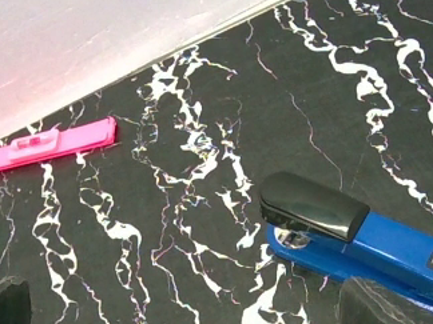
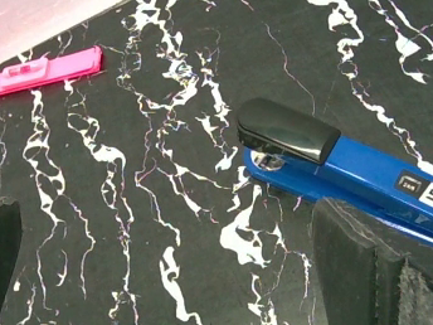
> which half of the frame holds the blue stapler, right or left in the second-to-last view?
Right
